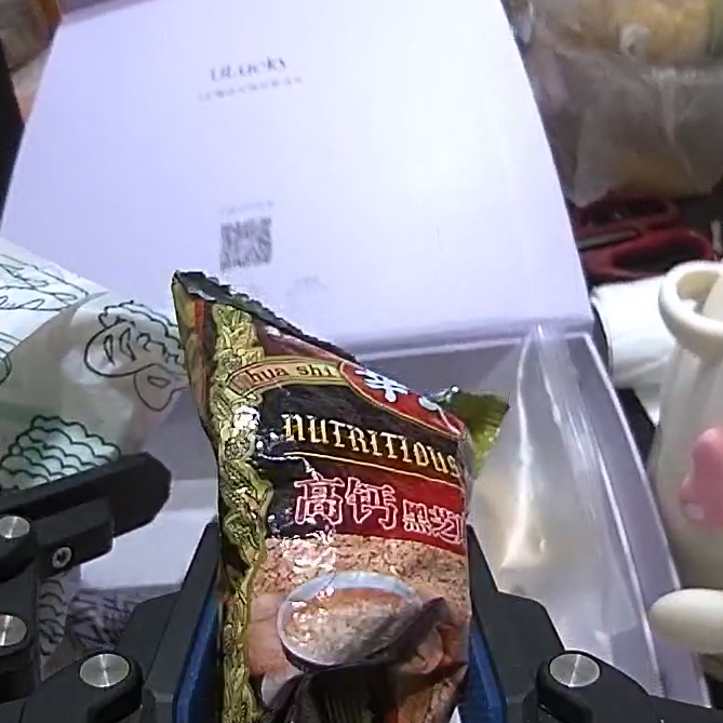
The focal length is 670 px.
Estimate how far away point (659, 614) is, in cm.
11.6
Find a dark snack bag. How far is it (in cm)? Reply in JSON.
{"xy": [344, 474], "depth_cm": 9.3}
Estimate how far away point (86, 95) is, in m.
0.272
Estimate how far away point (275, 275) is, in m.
0.221
